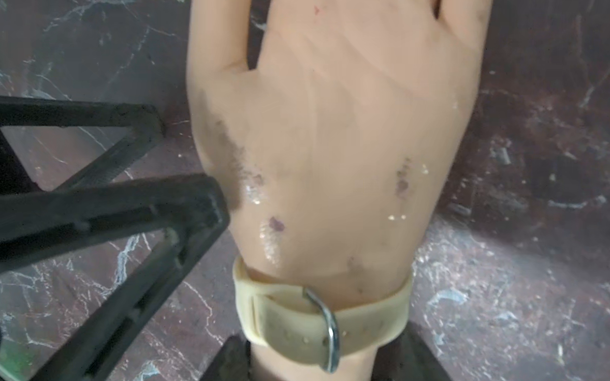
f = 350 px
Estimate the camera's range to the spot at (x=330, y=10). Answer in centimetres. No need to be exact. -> approx. 9cm
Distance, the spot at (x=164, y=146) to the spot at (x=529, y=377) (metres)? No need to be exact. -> approx. 0.19m
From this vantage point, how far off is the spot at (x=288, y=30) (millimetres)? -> approx. 97mm
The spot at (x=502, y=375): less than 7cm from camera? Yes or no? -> no
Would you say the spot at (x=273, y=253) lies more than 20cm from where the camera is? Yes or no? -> no
